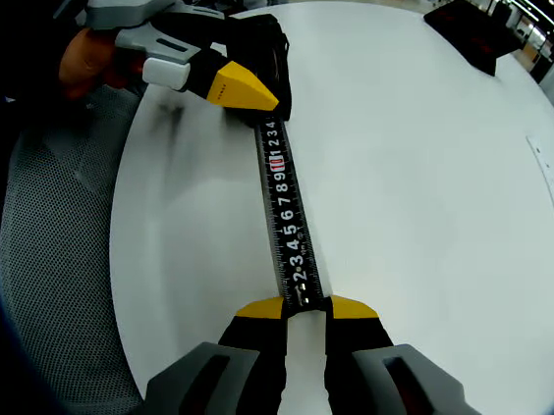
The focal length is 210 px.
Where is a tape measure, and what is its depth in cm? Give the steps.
Location: (290, 238)
Opposite edges: (267, 219), (303, 210)
Size in the image = √((303 - 267)² + (219 - 210)²) = 37 px
Real size ≈ 2.2 cm
Depth = focal length · real size / size in the image = 210 · 2.2 / 37 = 12.5 cm
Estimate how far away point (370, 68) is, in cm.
21.0
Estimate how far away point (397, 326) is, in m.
0.115
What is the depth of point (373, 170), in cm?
16.0
